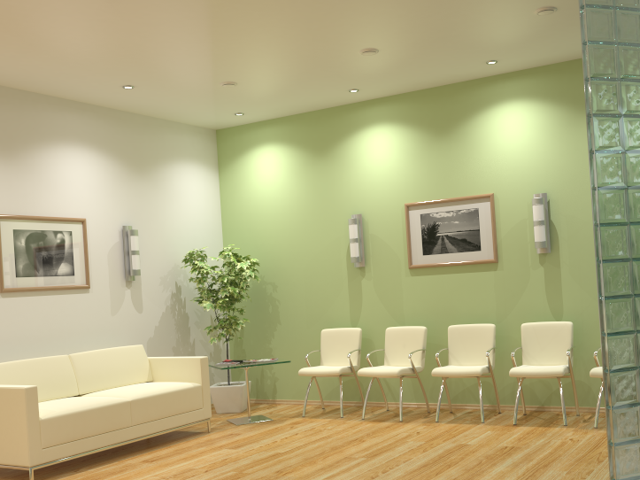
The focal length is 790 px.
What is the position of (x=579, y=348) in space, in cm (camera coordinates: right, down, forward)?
(247, 103, 733)

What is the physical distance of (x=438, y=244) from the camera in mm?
8148

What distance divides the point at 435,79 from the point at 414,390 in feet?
10.6

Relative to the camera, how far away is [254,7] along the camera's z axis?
565cm

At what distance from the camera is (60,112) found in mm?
7843

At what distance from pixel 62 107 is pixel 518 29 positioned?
4.39m

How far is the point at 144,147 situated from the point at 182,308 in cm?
184

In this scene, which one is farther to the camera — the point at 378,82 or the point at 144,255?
the point at 144,255

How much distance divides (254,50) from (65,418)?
335 cm

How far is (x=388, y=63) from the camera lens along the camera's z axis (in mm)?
7231

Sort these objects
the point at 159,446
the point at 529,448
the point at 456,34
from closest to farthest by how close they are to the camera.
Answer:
the point at 529,448, the point at 456,34, the point at 159,446

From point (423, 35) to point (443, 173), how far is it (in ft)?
6.47

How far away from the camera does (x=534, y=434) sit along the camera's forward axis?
254 inches

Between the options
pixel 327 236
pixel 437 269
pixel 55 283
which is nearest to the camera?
pixel 55 283

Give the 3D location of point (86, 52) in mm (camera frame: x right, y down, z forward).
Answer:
(-1871, -1498, 6490)

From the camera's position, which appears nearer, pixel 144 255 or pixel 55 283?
pixel 55 283

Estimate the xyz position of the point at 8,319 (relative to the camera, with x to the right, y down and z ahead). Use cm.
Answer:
(-278, 71, 714)

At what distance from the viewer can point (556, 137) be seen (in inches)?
295

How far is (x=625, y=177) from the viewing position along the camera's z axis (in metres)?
4.28

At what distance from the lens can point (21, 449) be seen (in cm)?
600

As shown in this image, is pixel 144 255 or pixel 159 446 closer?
pixel 159 446

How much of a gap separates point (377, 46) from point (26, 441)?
4218mm

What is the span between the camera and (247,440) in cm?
711
